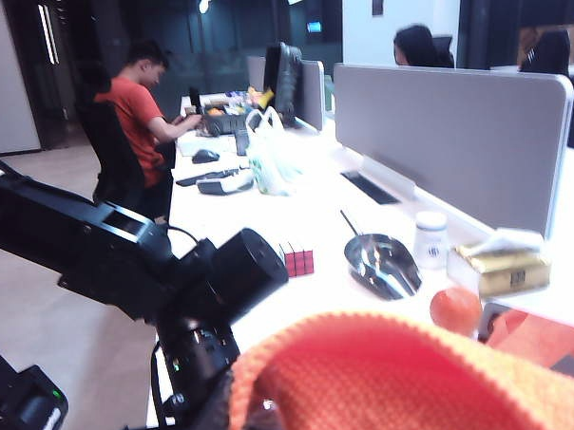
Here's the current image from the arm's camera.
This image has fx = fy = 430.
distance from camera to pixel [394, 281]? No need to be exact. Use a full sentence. Seen from the camera, pixel [394, 281] lies at a depth of 76 cm.
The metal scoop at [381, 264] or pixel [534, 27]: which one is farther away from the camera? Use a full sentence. Seen from the camera, of the metal scoop at [381, 264] and pixel [534, 27] the further one is pixel [534, 27].
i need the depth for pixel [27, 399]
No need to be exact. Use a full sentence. The z-distance from the camera to pixel [27, 399] is 40 cm.
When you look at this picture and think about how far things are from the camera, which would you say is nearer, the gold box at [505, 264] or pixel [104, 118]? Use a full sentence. In the depth comparison of the gold box at [505, 264] and pixel [104, 118], the closer one is the gold box at [505, 264].
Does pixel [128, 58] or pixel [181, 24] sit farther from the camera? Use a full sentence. Between pixel [128, 58] and pixel [181, 24], the object deeper in the scene is pixel [181, 24].
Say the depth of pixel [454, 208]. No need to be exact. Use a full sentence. The z-distance from the camera to pixel [454, 208] is 105 cm.
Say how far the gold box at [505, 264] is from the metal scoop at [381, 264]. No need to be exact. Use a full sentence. A string stretched from the gold box at [505, 264] to the metal scoop at [381, 264] would measure 20 cm.
